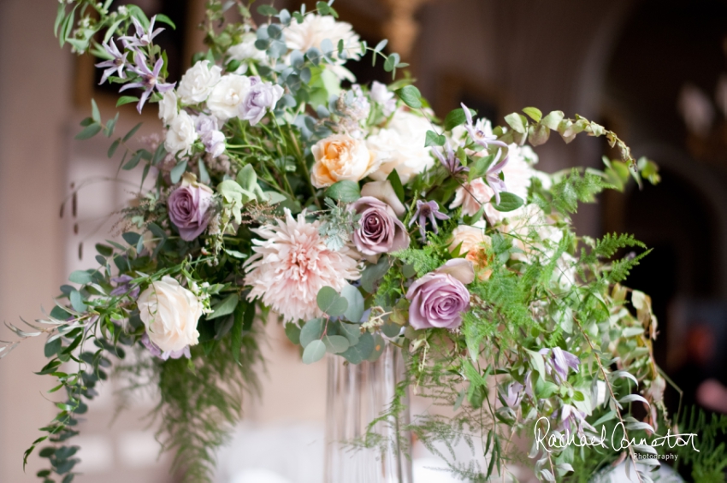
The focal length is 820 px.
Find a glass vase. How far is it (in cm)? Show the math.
Pixel: (357, 415)
Endpoints: (365, 361), (365, 482)
Apparent size = 482 − 361 = 121 px
True size ≈ 15.2 cm
Depth = focal length × true size ÷ apparent size = 820 × 15.2 ÷ 121 = 103.0 cm
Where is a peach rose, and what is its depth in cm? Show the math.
Pixel: (340, 161)
Endpoints: (313, 166), (371, 154)
Apparent size = √((371 − 313)² + (166 − 154)²) = 59 px
True size ≈ 6.8 cm
Depth = focal length × true size ÷ apparent size = 820 × 6.8 ÷ 59 = 94.5 cm
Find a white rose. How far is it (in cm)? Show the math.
Pixel: (169, 315)
Endpoints: (156, 281), (183, 348)
Apparent size = √((183 − 156)² + (348 − 281)²) = 72 px
True size ≈ 7.7 cm
Depth = focal length × true size ÷ apparent size = 820 × 7.7 ÷ 72 = 87.7 cm
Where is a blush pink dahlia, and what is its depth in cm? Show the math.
Pixel: (295, 268)
Endpoints: (248, 261), (358, 276)
Apparent size = √((358 − 248)² + (276 − 261)²) = 111 px
True size ≈ 12.3 cm
Depth = focal length × true size ÷ apparent size = 820 × 12.3 ÷ 111 = 90.9 cm
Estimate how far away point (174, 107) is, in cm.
93.0
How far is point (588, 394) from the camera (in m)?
0.93
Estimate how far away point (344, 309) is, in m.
0.89
